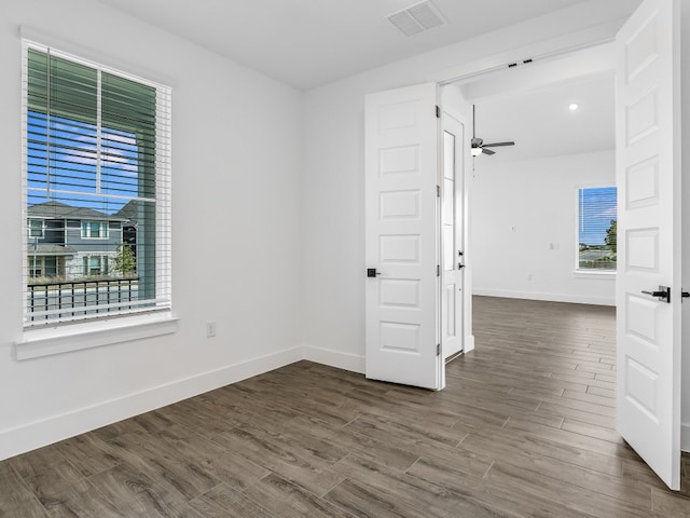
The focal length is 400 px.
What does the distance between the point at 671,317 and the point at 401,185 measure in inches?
81.3

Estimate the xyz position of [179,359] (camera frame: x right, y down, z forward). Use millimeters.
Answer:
(-1304, 795, 3131)

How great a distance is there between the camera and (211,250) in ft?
11.1

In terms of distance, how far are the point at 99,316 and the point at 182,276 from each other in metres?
0.65

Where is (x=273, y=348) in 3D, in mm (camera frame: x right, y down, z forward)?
(-714, 885, 3953)

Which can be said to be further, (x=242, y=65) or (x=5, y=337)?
(x=242, y=65)

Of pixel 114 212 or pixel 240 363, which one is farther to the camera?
pixel 240 363

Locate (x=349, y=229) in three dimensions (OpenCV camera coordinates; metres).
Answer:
(0.05, -0.29, 3.91)

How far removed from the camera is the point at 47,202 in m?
2.49

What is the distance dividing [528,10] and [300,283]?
3.05m

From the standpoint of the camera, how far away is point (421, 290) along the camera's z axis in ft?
11.0

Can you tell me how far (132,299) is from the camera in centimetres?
295

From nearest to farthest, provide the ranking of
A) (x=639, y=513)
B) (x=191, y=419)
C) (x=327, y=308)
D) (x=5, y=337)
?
(x=639, y=513), (x=5, y=337), (x=191, y=419), (x=327, y=308)

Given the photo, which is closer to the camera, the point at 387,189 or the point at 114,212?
the point at 114,212

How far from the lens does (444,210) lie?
419 centimetres

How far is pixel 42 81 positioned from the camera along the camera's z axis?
8.00 ft

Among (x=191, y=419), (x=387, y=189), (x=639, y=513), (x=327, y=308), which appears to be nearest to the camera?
(x=639, y=513)

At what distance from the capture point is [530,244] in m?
8.53

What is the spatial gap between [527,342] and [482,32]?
3.58 m

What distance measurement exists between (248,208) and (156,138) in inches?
37.6

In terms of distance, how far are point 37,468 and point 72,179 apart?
5.62 feet

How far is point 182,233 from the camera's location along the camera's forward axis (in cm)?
316

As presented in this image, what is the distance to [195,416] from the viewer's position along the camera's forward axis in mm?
2844
